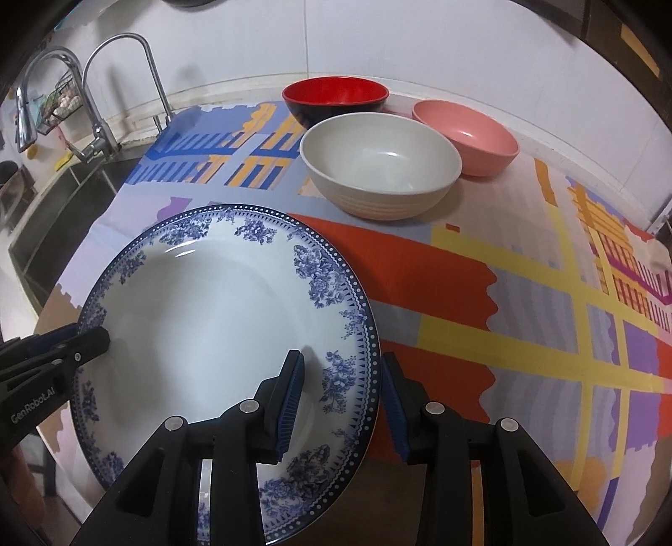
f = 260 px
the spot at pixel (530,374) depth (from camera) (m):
0.143
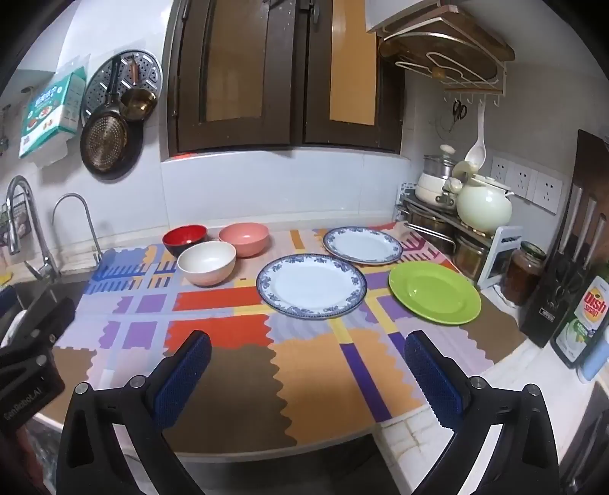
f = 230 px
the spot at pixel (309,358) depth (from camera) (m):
0.318
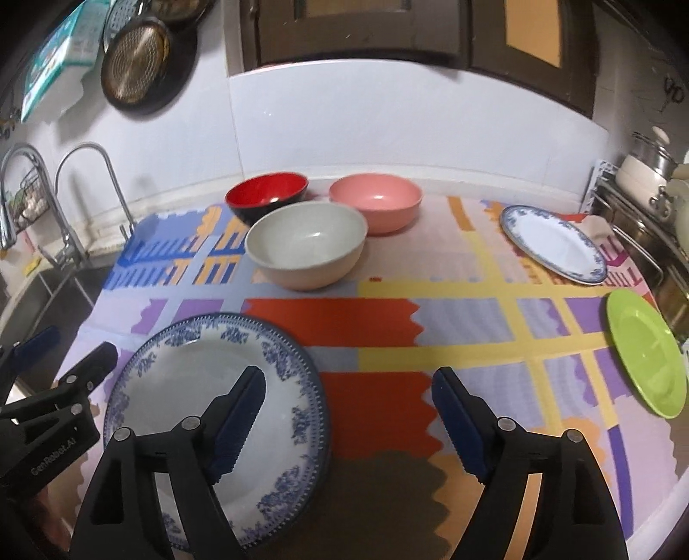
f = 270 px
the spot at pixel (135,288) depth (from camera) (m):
0.297
